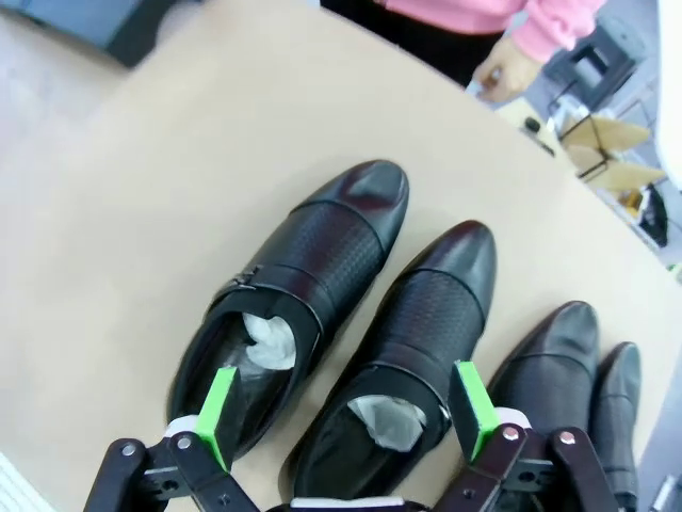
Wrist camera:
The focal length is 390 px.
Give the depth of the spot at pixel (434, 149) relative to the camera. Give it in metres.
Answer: About 0.356 metres from the camera.
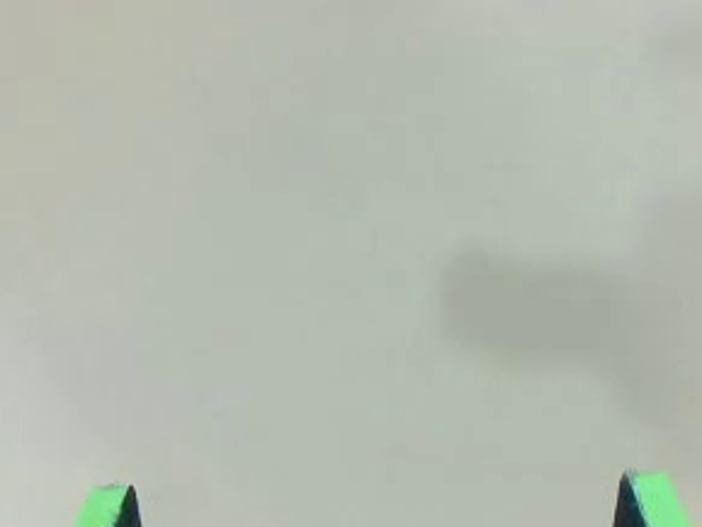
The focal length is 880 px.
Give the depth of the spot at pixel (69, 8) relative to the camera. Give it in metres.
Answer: About 0.390 metres from the camera.
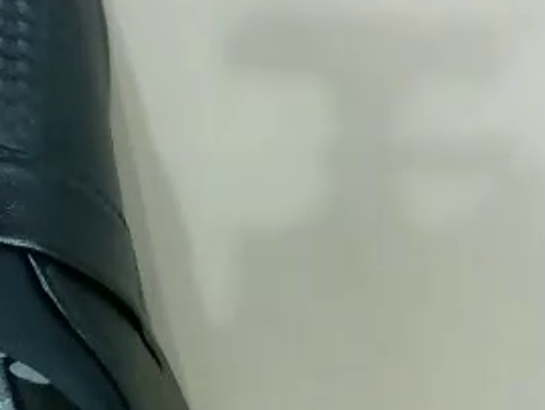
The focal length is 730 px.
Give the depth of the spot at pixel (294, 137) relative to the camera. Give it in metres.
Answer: About 0.217 metres from the camera.
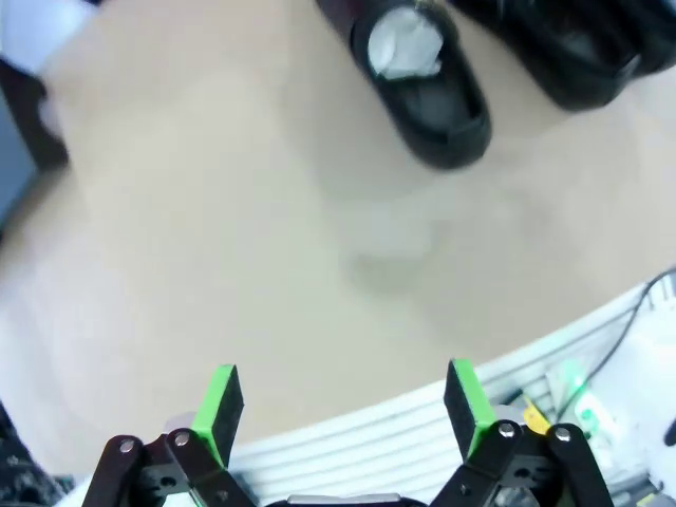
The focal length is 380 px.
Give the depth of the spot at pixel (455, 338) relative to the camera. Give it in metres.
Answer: About 0.341 metres from the camera.
